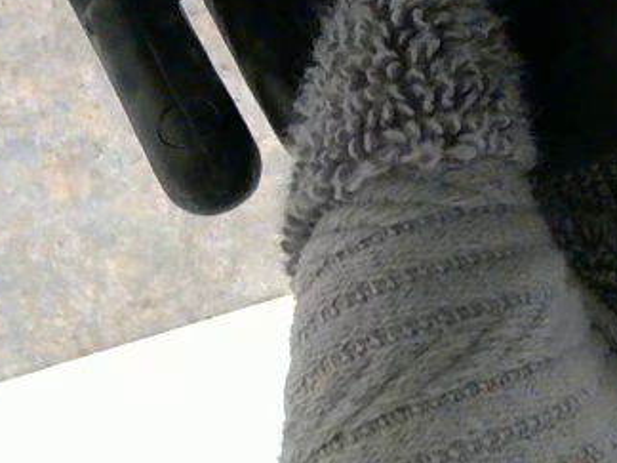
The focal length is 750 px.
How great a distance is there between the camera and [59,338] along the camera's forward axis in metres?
0.673

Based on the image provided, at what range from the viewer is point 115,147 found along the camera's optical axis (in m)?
0.657

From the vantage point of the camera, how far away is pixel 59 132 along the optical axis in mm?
648

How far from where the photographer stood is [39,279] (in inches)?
26.18

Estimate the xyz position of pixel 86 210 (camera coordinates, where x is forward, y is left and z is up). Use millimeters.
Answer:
(662, 182, 18)

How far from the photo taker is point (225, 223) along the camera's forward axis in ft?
2.235

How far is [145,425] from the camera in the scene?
0.537 meters

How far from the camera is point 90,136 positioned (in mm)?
652

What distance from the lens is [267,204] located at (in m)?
0.684

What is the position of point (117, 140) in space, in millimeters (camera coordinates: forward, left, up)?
(656, 157, 77)

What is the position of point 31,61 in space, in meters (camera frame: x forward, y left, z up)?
(0.636, 0.220, 0.137)

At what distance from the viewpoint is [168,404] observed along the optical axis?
559mm
